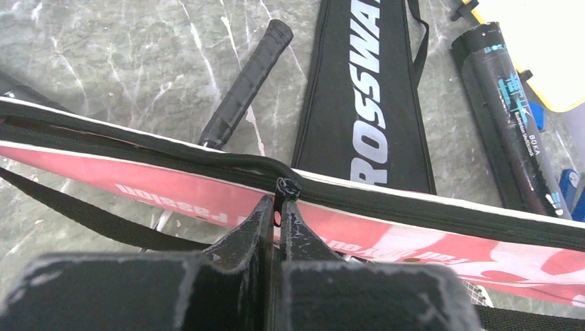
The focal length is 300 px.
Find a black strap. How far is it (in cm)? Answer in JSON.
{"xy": [134, 234], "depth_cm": 26.3}
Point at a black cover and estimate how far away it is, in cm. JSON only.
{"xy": [362, 141], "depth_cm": 36.6}
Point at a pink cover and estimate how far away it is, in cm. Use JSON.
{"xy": [366, 237], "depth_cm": 18.6}
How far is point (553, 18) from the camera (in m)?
0.460
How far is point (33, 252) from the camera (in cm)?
23.7
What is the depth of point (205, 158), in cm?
15.7
